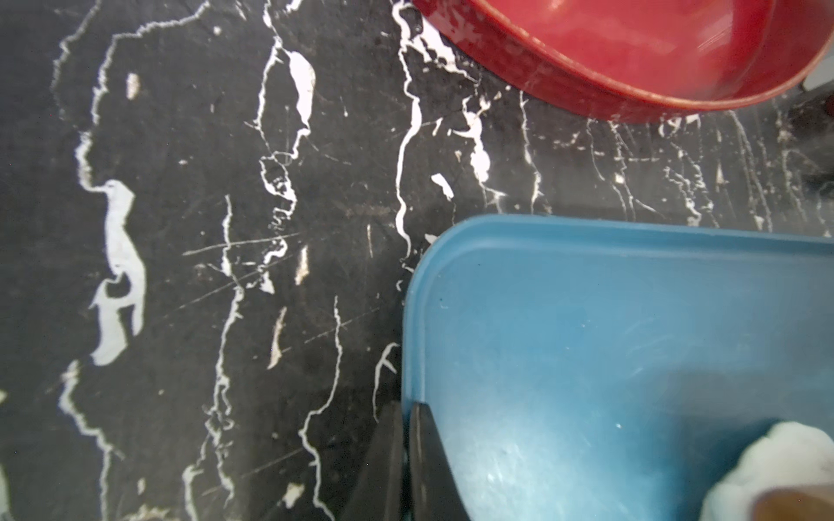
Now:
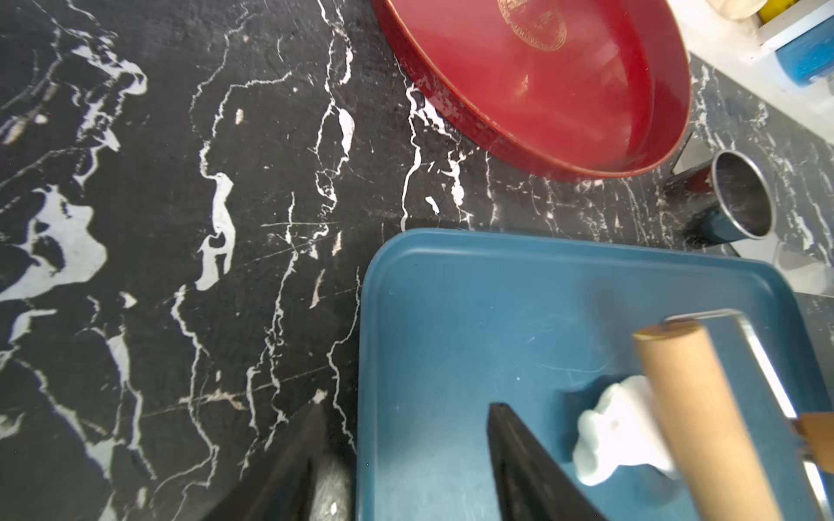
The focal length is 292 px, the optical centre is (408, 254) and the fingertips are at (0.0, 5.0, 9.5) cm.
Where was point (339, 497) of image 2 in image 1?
out of view
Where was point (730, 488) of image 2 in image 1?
out of view
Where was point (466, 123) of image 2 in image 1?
[489, 49]
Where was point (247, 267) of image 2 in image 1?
[168, 320]
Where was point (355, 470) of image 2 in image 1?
out of view
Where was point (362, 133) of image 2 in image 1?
[327, 87]
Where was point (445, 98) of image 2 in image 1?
[454, 11]
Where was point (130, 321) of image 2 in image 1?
[1, 427]
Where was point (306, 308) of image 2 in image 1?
[262, 369]
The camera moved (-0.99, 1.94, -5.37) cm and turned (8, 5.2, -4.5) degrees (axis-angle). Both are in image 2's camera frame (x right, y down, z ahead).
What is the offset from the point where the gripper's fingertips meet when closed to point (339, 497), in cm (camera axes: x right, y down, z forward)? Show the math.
In image 1: out of view, so can't triangulate
Depth by eye ≈ 12.4 cm
Right of the camera ≈ -2.9 cm
Down from the camera ≈ 9.7 cm
From the fingertips = (right, down, depth) - fingertips = (-2.9, 9.7, 12.4) - (0.0, 5.0, 9.5) = (-2.9, 4.7, 2.9) cm
Would the fingertips close on that exact spot? no
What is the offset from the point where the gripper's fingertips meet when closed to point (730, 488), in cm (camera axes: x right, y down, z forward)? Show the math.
In image 1: out of view, so can't triangulate
Depth by eye ≈ 12.1 cm
Right of the camera ≈ 13.4 cm
Down from the camera ≈ 9.1 cm
From the fingertips = (right, down, depth) - fingertips = (13.4, 9.1, 12.1) - (0.0, 5.0, 9.5) = (13.4, 4.1, 2.6) cm
Would the fingertips close on that exact spot? no
